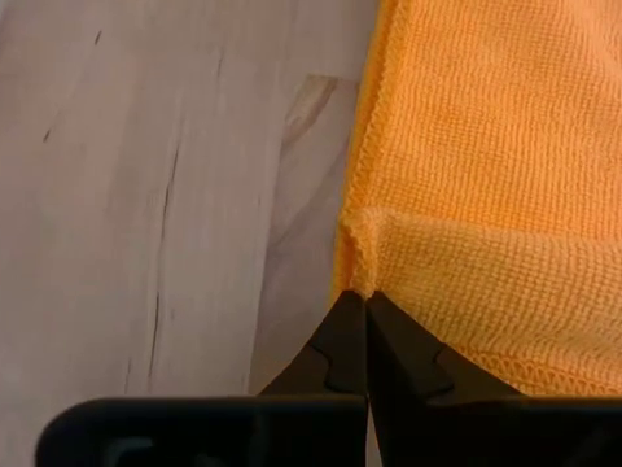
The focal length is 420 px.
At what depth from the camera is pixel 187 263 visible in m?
0.103

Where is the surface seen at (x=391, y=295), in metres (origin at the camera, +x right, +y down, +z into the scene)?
(0.020, 0.015, 0.104)

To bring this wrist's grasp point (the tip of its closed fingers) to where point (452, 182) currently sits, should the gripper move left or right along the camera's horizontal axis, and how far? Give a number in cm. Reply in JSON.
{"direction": "right", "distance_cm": 2.2}

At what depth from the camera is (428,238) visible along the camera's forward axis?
10.3 cm

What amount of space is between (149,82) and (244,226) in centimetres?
4.8

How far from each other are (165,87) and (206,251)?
0.046m

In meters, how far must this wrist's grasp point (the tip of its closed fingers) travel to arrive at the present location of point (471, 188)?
0.041

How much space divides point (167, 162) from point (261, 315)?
0.046 metres

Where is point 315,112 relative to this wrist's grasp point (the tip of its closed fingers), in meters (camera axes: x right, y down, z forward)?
(-0.014, -0.052, 0.006)

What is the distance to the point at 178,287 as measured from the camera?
0.334 feet

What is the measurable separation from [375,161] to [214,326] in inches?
2.26

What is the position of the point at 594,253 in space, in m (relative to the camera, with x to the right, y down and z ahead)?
(0.070, 0.005, 0.100)

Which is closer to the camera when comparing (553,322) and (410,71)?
(553,322)

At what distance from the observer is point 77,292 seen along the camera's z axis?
0.331ft

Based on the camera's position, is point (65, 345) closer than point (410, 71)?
Yes

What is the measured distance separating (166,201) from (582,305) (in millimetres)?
104

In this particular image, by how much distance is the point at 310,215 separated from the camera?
10.7 cm

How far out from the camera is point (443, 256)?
10.2 cm

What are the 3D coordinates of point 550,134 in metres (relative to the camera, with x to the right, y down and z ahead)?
(0.067, -0.028, 0.116)

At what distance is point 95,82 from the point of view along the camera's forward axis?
0.373 feet

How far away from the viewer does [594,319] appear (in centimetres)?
9.8

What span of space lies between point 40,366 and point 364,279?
0.076 metres

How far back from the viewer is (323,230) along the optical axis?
10.6 centimetres

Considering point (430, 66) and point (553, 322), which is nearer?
point (553, 322)
